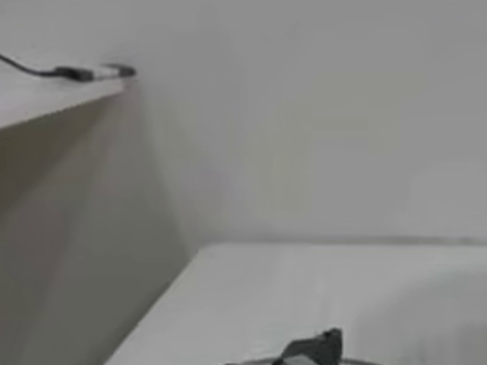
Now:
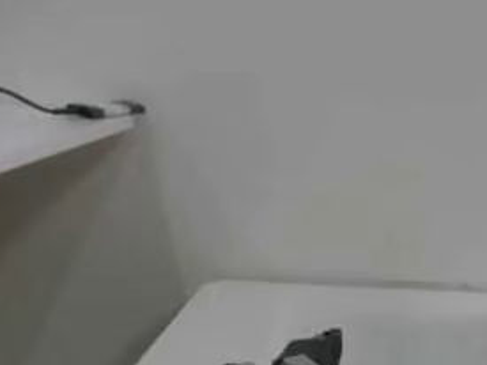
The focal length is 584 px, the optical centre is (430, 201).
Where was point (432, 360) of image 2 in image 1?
[435, 310]
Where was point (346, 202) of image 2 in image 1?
[342, 159]
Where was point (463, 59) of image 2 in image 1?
[455, 7]
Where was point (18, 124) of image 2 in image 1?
[5, 87]
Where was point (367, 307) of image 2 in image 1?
[368, 262]
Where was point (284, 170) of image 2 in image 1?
[278, 129]
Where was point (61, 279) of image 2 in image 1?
[60, 246]
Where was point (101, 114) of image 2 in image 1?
[90, 76]
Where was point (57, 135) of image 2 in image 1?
[46, 97]
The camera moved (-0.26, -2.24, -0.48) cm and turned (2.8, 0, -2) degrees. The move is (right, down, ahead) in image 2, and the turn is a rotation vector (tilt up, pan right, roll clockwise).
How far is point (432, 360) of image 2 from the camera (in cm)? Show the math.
In image 1: (435, 310)
Lens distortion: small
With the camera's turn undone = (435, 310) rotated by (-2.8, 0, 2) degrees = (431, 340)
Disparity in y = 340 - 360 = -20 px
Pixels from centre = 340 - 201 = 139 px
Depth = (focal length * move down - pixels from centre * move ahead) / disparity = (584 * (-2.24) - 139 * (-0.48)) / (-20) = (-1308.16 - (-66.72)) / (-20) = -1241.44 / (-20) = 62.1 cm
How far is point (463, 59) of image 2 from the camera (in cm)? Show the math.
In image 1: (455, 7)
Lens distortion: small
With the camera's turn undone = (455, 7) rotated by (-2.8, 0, 2) degrees = (461, 39)
Disparity in y = 39 - 59 = -20 px
Pixels from centre = 39 - 201 = -162 px
Depth = (focal length * move down - pixels from centre * move ahead) / disparity = (584 * (-2.24) - (-162) * (-0.48)) / (-20) = (-1308.16 - 77.76) / (-20) = -1385.92 / (-20) = 69.3 cm
